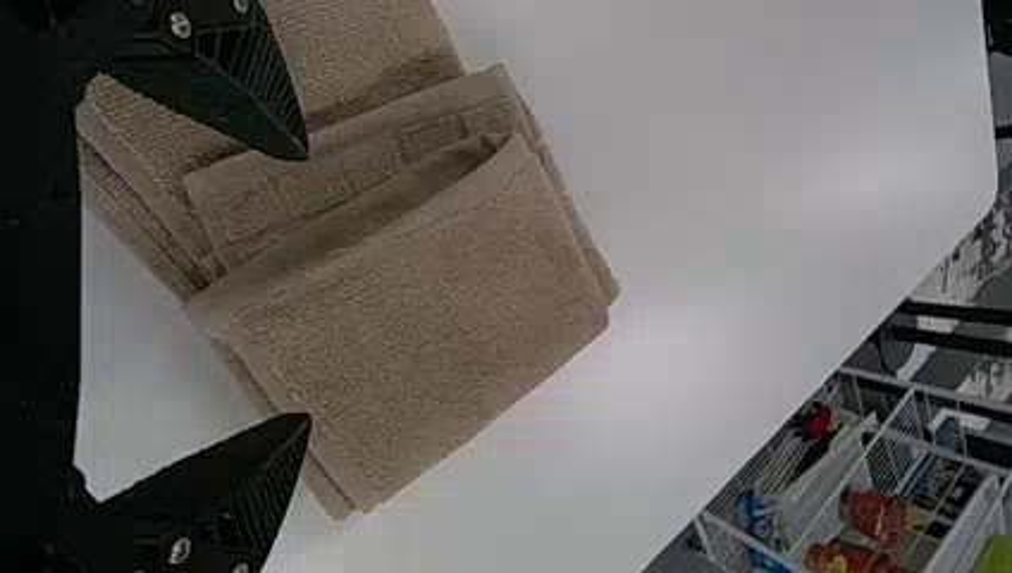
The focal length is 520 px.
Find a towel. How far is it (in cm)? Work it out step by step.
Location: (416, 309)
Endpoints: (279, 407), (560, 201)
Size in the image = √((560 − 279)² + (407 − 201)²) = 348 px
Physical size ≈ 16.5 cm
Distance from the camera = focal length × physical size ÷ size in the image = 520 × 16.5 ÷ 348 = 24.7 cm
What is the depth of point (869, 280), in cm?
51.0
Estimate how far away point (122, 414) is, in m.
0.226
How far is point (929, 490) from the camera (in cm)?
200.5
